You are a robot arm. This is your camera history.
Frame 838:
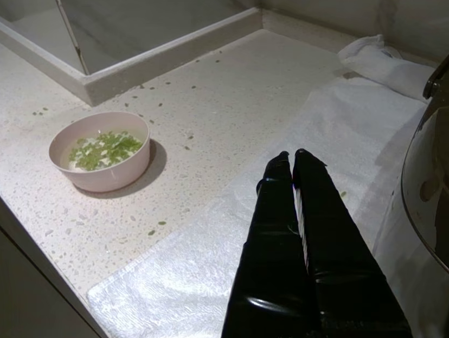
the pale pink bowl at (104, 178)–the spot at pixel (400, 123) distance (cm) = 40.5
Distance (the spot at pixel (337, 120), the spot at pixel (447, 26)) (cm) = 25.0
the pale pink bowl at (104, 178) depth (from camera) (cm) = 42.7
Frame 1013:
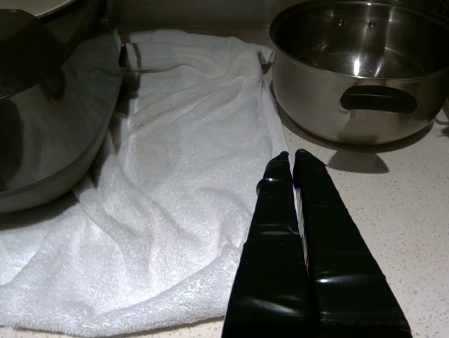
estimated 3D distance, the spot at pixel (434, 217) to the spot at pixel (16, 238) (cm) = 45.6
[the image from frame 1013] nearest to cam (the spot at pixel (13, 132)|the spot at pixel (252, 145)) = spot at pixel (13, 132)
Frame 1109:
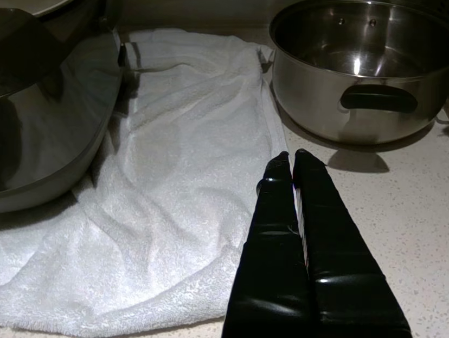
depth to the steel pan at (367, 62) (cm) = 55.2
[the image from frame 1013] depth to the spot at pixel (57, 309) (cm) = 32.5
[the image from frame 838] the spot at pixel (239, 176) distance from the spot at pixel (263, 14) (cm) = 49.6
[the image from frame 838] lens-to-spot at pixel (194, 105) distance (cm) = 58.3
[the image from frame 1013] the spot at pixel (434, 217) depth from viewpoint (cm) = 37.5
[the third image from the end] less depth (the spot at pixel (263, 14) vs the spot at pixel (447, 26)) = spot at pixel (447, 26)
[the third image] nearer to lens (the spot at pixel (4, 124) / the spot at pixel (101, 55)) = spot at pixel (4, 124)
